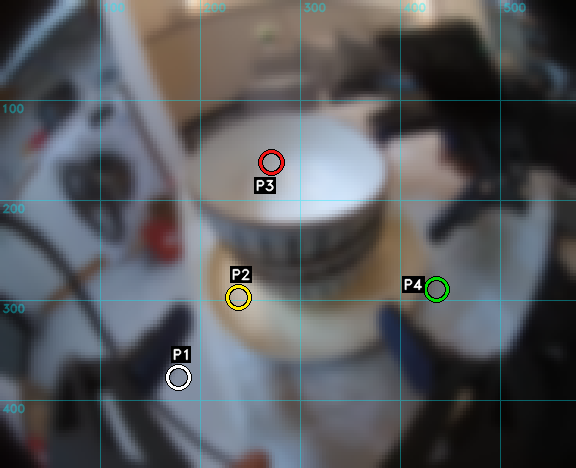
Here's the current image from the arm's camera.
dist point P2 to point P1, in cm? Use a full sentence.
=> A straight line from point P2 to point P1 would be 63.0 cm long.
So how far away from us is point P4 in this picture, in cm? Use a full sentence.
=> In camera coordinates, point P4 has a depth of 16.4 cm.
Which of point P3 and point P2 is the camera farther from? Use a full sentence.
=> Seen from the camera, of point P3 and point P2 the further one is point P2.
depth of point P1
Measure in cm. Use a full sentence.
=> From where the picture was taken, point P1 is about 56.7 cm away.
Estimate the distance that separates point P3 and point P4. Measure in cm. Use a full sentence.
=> A straight line from point P3 to point P4 would be 18.1 cm long.
